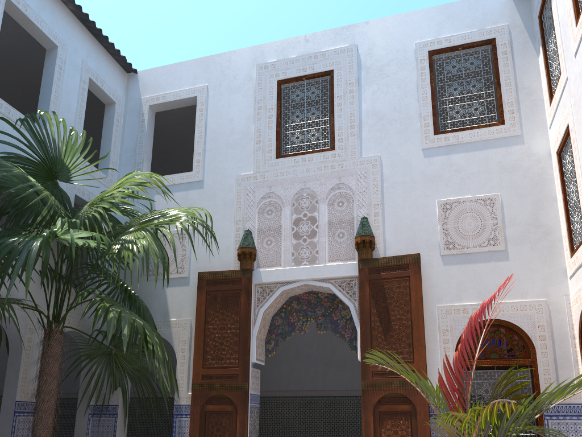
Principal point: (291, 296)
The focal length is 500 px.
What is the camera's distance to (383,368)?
4397 mm

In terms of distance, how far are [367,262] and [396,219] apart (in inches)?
20.6

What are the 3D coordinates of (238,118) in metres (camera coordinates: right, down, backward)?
(-0.59, -2.02, -5.61)

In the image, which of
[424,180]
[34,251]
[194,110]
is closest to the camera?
[34,251]

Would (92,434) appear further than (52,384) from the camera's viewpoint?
Yes

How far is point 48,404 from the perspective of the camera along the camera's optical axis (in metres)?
4.01

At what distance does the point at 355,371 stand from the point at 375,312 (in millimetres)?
2938

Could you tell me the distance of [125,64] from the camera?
6.14 meters

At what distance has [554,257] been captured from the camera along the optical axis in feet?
14.1

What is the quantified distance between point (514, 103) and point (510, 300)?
192cm

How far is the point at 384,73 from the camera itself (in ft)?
17.1

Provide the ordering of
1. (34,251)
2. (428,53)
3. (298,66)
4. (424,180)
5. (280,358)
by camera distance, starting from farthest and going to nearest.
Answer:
(280,358), (298,66), (428,53), (424,180), (34,251)

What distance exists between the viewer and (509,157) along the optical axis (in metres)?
4.61

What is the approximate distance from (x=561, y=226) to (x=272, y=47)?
368cm

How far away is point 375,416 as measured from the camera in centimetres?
434

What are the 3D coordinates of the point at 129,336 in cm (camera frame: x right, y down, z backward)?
(-147, 36, -454)

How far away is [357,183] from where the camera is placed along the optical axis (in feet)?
16.4

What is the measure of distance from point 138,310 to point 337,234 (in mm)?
2163

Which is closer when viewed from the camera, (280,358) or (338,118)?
(338,118)

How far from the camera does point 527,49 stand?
4811mm

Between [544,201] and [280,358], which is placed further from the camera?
[280,358]

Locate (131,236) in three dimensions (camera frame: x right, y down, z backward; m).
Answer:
(-1.26, -0.47, -3.93)

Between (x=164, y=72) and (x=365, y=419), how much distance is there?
473 centimetres
